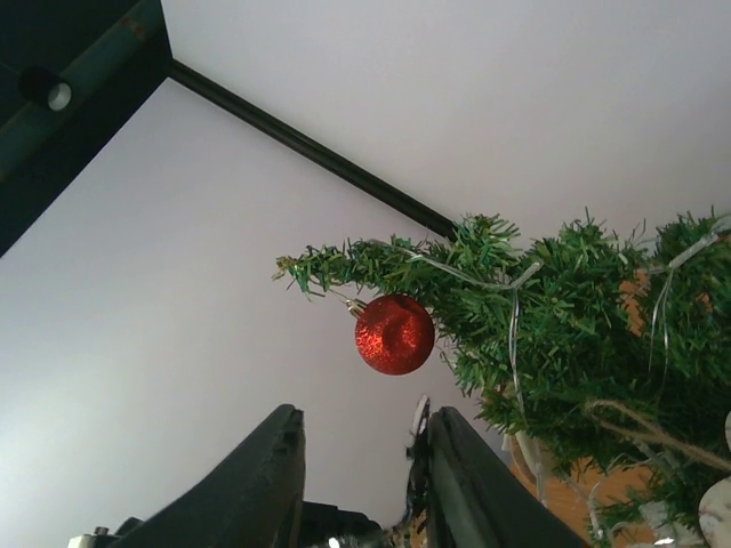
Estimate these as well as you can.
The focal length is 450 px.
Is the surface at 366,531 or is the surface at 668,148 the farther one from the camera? The surface at 668,148
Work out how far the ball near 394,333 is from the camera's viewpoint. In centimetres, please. ~25.7 cm
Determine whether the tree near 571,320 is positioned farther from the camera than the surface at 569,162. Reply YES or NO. NO
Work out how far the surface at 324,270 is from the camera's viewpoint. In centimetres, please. ~26.6 cm
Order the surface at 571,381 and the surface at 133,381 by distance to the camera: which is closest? The surface at 571,381
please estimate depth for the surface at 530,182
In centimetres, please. ~73.2 cm
